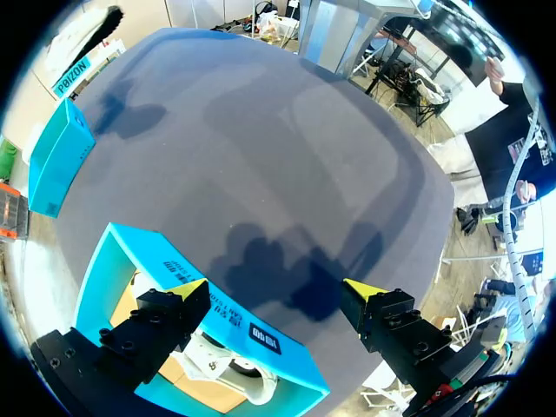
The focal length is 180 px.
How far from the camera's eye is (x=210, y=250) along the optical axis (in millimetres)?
309

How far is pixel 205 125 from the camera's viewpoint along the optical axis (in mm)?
356

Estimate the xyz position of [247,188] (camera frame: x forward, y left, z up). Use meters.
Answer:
(0.338, 0.055, 0.044)

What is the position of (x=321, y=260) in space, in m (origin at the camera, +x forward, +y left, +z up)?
(0.326, -0.082, -0.088)

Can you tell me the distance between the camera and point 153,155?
33.2 cm

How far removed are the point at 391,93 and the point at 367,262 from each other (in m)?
2.306

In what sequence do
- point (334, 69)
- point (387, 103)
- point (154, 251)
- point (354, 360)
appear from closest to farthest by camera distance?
point (154, 251) → point (354, 360) → point (334, 69) → point (387, 103)

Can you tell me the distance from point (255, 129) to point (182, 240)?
27.2 cm

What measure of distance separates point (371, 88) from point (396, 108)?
2.715 feet

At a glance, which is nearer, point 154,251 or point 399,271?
point 154,251

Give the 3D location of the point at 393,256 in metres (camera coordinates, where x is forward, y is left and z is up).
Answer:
(0.343, -0.263, -0.099)

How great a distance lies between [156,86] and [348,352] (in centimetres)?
87.2

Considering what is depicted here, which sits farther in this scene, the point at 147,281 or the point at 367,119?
the point at 367,119

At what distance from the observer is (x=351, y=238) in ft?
1.117

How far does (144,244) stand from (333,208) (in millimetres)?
333

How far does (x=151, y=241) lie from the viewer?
0.776ft

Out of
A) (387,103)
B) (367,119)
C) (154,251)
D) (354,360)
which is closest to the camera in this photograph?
(154,251)

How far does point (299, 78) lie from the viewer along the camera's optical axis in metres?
0.414

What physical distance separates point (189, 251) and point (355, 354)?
0.417 metres

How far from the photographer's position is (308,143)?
37.0 centimetres

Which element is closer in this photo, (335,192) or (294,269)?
(294,269)

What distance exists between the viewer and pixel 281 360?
18.6cm

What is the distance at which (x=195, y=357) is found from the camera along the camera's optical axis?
175mm
